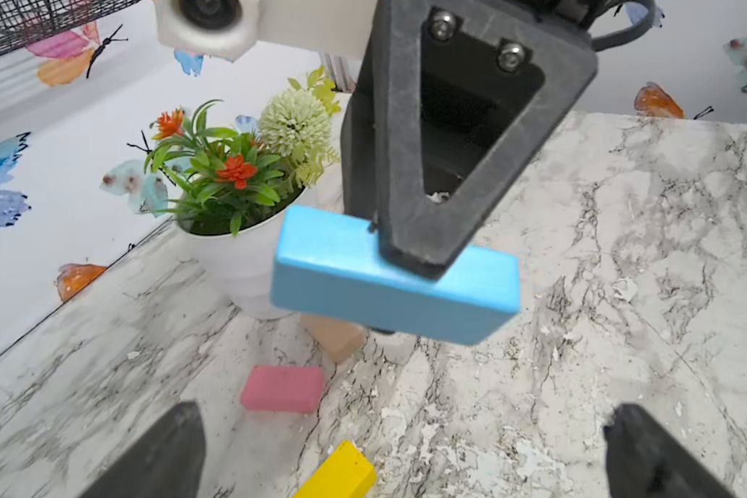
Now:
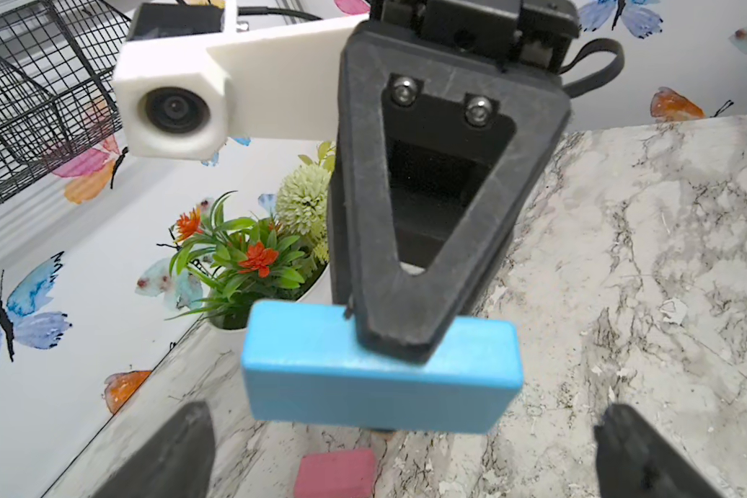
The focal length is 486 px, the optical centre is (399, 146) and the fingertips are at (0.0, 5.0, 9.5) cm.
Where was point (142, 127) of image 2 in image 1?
[172, 16]
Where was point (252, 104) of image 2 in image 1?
[282, 13]
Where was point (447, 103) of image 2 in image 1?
[482, 44]
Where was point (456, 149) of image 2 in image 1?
[483, 91]
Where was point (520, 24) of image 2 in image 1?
out of view
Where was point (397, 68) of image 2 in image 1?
[439, 1]
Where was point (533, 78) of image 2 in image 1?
[566, 32]
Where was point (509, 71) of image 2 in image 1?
[544, 22]
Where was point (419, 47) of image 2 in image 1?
out of view
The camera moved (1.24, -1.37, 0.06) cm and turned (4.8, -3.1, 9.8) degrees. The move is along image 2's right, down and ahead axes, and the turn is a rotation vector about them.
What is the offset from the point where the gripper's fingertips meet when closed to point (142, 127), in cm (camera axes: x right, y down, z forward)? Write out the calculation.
Match in image 1: (172, 16)
Lens distortion: small, but non-square pixels can throw off triangulation
Estimated depth: about 15.0 cm
Right of the camera = (x - centre x) * depth / focal length = (142 - 399) * 15.0 / 486 = -7.9 cm
Down from the camera = (y - centre y) * depth / focal length = (127 - 146) * 15.0 / 486 = -0.6 cm
From the fingertips = (right, down, depth) - fingertips = (-7.9, -0.6, 15.0) - (0.0, 5.0, 9.5) = (-7.9, -5.6, 5.5) cm
Between the fingers? no
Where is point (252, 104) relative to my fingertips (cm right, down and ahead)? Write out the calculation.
Match in image 1: (282, 13)
Lens distortion: small, but non-square pixels can throw off triangulation
Estimated depth: about 16.4 cm
Right of the camera = (x - centre x) * depth / focal length = (252 - 399) * 16.4 / 486 = -5.0 cm
Down from the camera = (y - centre y) * depth / focal length = (104 - 146) * 16.4 / 486 = -1.4 cm
From the fingertips = (right, down, depth) - fingertips = (-5.0, -1.4, 16.4) - (0.0, 5.0, 9.5) = (-5.0, -6.4, 6.9) cm
Between the fingers? no
